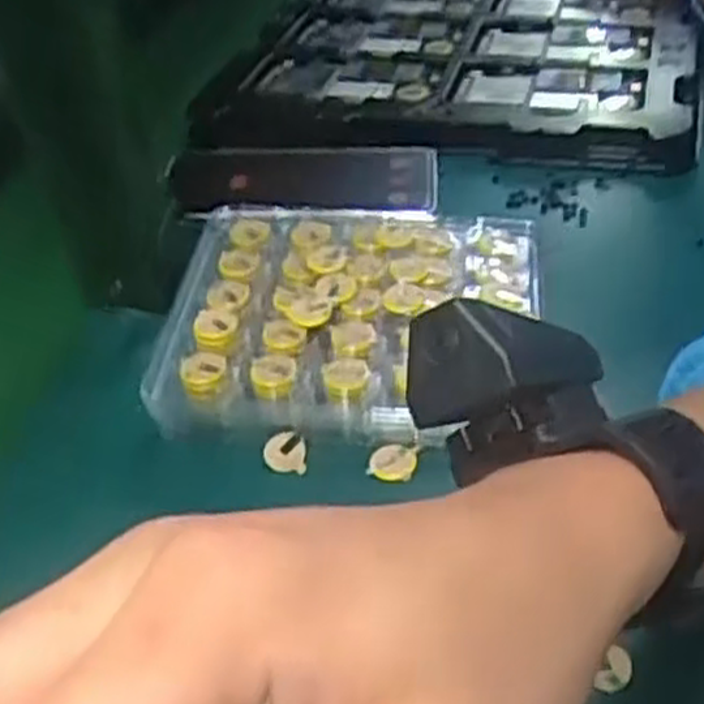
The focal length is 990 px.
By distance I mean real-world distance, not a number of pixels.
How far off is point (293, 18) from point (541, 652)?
0.689m

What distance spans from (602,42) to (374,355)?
411mm

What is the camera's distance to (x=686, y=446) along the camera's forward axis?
0.245 m

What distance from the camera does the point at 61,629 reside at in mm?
178

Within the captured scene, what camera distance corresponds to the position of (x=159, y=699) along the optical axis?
16.3 centimetres

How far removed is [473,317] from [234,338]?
217mm

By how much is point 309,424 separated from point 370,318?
0.199 ft

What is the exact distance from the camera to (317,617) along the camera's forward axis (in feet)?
0.556

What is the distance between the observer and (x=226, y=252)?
49.6 cm

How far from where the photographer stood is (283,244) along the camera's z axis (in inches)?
19.88

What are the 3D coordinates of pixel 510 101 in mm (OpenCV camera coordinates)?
(107, -168, 665)

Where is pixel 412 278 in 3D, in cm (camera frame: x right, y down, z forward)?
(2.9, -3.5, 47.2)

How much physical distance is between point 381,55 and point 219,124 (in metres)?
0.160

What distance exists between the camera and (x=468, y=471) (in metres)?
0.270

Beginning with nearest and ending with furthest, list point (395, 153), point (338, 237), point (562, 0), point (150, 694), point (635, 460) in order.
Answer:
point (150, 694) → point (635, 460) → point (338, 237) → point (395, 153) → point (562, 0)

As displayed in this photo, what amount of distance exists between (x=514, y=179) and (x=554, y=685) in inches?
17.54

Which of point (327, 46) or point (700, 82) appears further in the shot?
point (327, 46)

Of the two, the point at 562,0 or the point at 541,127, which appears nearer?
the point at 541,127

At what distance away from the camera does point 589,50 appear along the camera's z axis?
0.713 m

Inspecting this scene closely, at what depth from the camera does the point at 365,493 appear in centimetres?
42.7

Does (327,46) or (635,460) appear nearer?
(635,460)

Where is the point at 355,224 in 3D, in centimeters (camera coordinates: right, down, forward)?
(0.2, -6.5, 51.0)

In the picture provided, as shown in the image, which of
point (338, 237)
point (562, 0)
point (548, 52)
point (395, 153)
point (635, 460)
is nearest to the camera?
point (635, 460)
